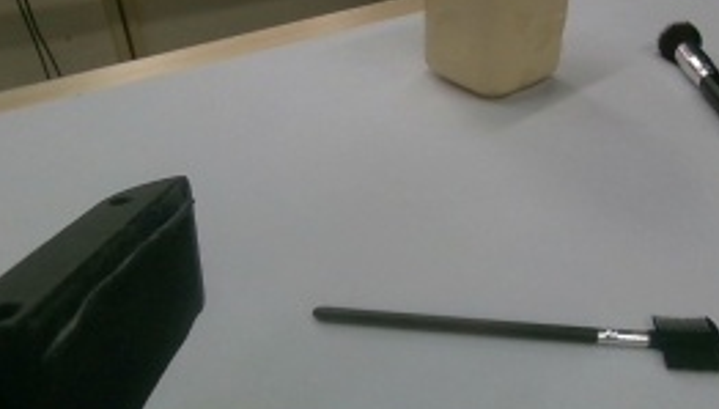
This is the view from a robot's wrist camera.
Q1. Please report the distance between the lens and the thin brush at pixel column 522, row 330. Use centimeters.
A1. 23.5

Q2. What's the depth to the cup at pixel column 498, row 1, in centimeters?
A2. 35.1

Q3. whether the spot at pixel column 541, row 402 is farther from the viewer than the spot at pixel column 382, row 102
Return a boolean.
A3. false

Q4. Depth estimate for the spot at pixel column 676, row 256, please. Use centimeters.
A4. 26.7

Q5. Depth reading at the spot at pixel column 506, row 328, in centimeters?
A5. 23.7

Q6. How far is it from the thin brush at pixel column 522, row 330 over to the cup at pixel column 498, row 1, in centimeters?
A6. 21.1

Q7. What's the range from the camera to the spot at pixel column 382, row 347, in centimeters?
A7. 23.5

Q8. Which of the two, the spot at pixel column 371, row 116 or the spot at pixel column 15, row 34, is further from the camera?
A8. spot at pixel column 15, row 34

